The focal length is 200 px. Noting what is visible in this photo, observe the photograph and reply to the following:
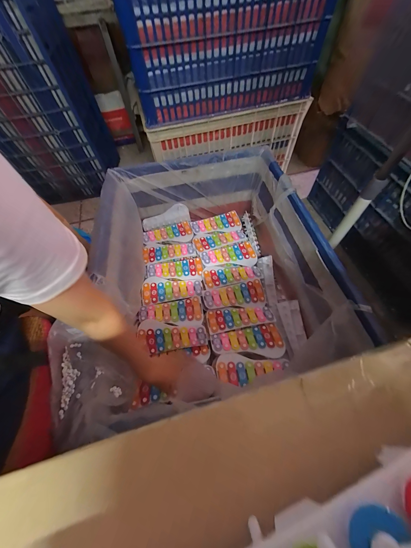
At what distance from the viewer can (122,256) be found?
25.76 inches

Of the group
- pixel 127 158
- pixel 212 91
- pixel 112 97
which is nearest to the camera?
pixel 212 91

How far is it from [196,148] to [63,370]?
3.531 feet

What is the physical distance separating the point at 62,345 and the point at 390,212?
1.13 meters

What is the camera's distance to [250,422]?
0.12 meters

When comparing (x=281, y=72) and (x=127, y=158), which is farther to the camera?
(x=127, y=158)

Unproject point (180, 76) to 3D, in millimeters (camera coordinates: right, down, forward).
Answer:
(-95, -760, 780)

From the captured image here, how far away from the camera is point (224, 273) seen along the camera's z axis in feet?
2.67

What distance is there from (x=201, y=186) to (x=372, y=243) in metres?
0.81

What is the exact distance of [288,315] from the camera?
71.5cm

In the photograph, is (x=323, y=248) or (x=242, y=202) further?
(x=242, y=202)

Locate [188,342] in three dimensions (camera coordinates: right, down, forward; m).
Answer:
(-0.059, 0.229, 0.681)

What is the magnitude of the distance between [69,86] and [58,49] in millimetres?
136

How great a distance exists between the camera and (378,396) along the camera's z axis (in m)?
0.12

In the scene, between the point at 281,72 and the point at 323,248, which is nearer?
the point at 323,248

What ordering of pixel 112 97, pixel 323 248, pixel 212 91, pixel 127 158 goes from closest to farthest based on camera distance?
pixel 323 248
pixel 212 91
pixel 112 97
pixel 127 158

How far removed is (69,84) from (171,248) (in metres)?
1.05

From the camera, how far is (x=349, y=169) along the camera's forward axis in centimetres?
93.9

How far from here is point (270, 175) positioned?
2.467ft

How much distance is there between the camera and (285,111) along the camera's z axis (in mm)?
969

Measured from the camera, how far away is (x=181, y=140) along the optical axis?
97.7 centimetres

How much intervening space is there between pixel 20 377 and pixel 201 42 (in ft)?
3.59

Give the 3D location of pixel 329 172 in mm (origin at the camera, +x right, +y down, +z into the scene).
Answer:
(634, -521, 1036)
